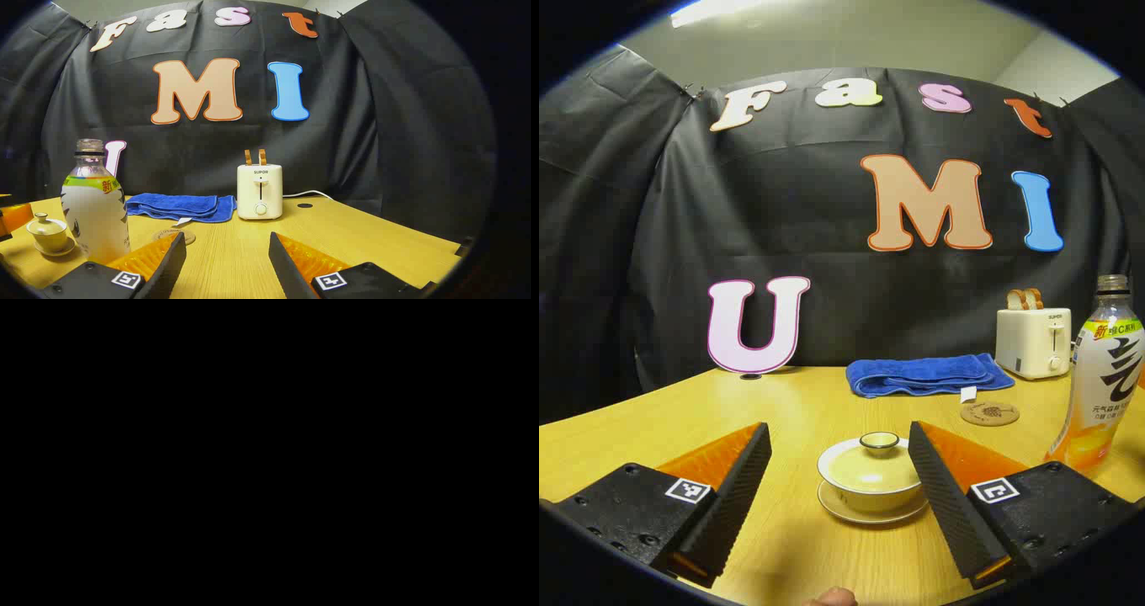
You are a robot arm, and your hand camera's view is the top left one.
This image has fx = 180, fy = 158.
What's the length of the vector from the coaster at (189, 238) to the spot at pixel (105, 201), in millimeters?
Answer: 228
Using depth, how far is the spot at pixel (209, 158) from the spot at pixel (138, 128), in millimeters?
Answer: 302
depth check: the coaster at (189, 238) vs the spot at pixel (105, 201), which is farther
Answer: coaster at (189, 238)
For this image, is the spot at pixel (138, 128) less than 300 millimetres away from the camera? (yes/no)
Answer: no
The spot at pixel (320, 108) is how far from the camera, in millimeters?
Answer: 605
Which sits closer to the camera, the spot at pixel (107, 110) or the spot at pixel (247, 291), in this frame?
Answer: spot at pixel (247, 291)
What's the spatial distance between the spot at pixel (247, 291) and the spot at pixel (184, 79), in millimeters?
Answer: 664
